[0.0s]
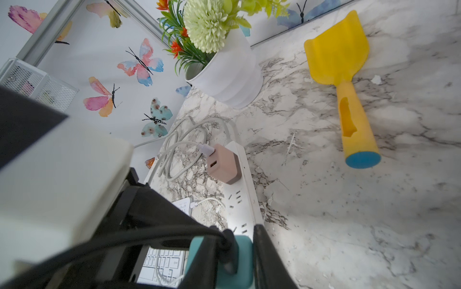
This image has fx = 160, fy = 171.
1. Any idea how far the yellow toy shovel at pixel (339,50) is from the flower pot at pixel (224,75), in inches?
Roughly 6.6 inches
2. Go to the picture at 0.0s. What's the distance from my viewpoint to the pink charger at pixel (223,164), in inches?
Roughly 8.3 inches
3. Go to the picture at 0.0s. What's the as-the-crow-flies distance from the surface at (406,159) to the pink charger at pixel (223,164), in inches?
Roughly 7.0 inches
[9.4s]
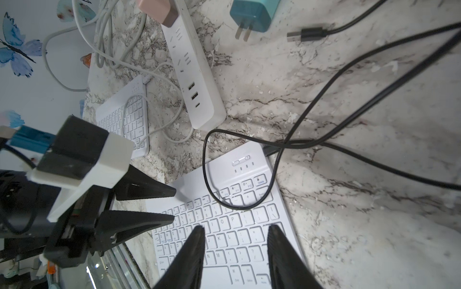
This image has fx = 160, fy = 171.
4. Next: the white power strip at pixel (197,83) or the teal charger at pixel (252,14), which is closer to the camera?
The teal charger
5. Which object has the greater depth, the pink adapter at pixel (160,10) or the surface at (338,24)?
The pink adapter at pixel (160,10)
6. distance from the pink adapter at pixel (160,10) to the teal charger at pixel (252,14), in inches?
Roughly 5.2 inches
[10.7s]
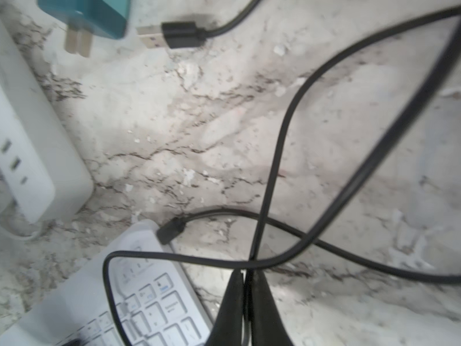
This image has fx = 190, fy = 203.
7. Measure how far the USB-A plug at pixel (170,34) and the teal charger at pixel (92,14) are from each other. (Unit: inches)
Roughly 2.0 inches
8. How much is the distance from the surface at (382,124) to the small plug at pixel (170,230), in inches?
Roughly 4.9 inches
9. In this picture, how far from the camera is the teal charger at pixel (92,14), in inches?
Roughly 4.4 inches
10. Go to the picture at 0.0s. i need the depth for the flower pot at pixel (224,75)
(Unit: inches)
Roughly 10.4 inches
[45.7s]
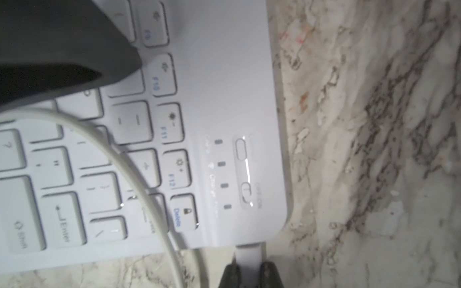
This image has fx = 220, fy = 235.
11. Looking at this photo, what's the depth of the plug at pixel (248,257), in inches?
Roughly 3.3 inches
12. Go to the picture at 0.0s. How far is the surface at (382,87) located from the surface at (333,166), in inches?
Roughly 3.8 inches
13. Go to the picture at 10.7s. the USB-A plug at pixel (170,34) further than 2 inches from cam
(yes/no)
Yes
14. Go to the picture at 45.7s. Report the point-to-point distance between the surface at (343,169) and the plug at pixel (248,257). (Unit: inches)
Roughly 1.9 inches
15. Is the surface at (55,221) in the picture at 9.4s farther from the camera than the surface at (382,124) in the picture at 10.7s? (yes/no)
Yes
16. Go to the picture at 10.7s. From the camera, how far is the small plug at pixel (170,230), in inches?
Roughly 4.9 inches
